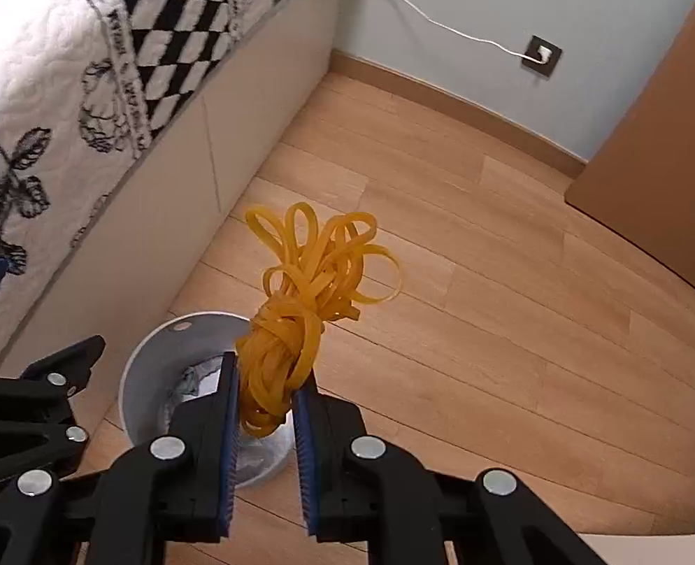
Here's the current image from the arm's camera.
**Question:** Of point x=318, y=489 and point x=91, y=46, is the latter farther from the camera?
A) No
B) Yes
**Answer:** B

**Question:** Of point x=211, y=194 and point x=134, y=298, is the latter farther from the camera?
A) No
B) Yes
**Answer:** A

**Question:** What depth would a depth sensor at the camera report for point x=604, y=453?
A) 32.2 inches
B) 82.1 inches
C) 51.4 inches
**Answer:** A

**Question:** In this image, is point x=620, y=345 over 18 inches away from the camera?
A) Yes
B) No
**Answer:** A

